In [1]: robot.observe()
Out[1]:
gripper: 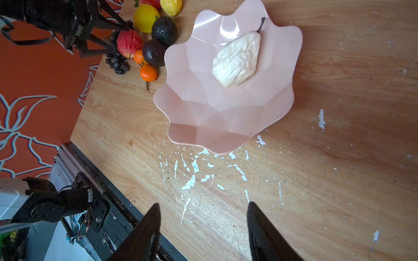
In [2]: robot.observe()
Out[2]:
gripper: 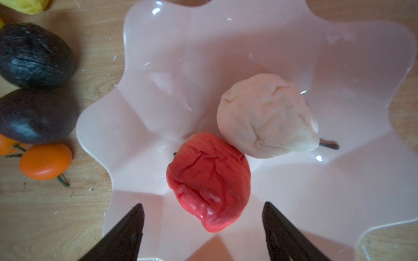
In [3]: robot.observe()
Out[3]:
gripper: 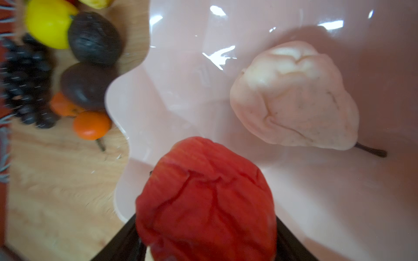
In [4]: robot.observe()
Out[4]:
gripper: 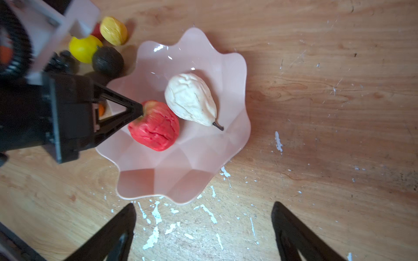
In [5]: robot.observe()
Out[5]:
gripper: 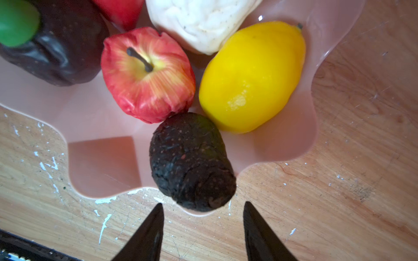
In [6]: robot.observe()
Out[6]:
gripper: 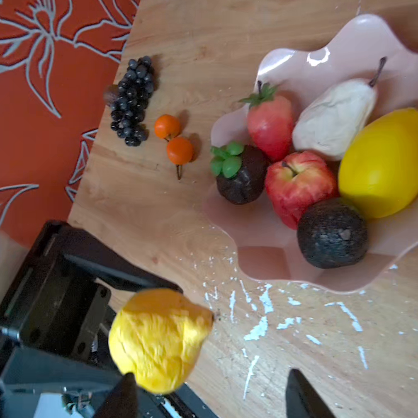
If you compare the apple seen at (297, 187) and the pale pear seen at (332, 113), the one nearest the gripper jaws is the apple.
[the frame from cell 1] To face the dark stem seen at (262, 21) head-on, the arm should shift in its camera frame up.
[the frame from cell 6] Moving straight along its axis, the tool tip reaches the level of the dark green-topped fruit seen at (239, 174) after 0.22 meters.
